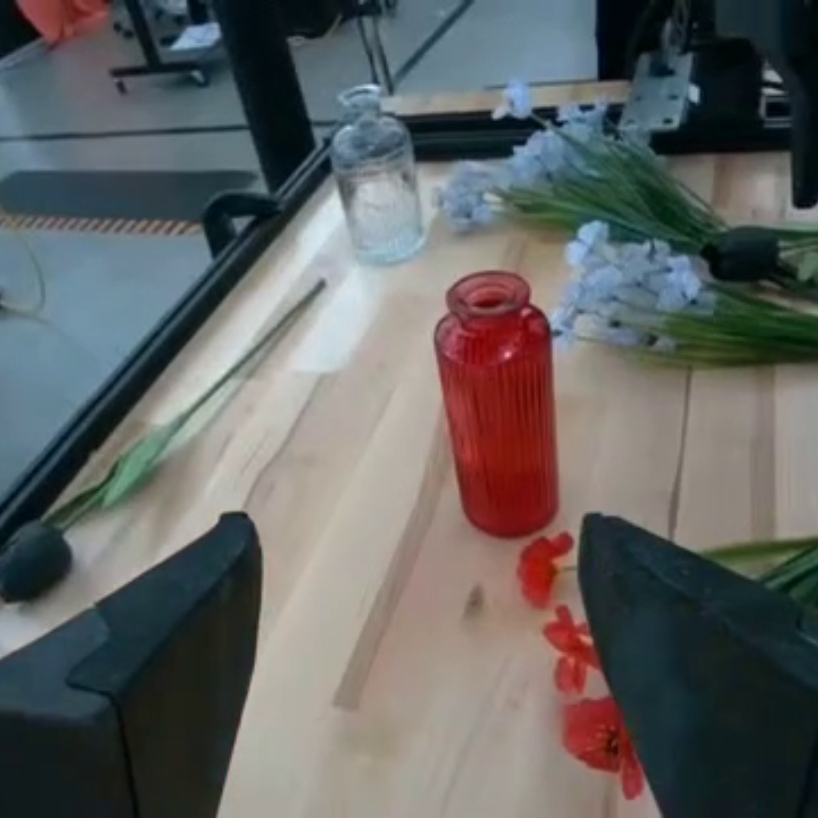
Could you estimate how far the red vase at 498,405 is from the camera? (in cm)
31.5 cm.

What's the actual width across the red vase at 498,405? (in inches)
Around 1.8 in, I'd say.

